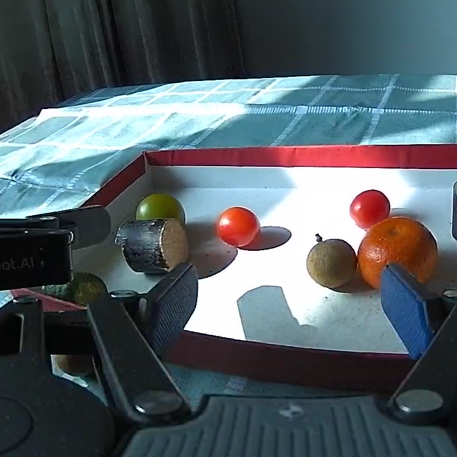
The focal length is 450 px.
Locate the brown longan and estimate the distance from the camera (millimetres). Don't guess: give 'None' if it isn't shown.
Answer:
column 332, row 263, 235 mm
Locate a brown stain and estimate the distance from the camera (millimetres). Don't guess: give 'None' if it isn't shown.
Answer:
None
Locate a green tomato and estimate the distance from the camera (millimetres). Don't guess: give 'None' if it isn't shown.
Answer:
column 159, row 209, 291 mm
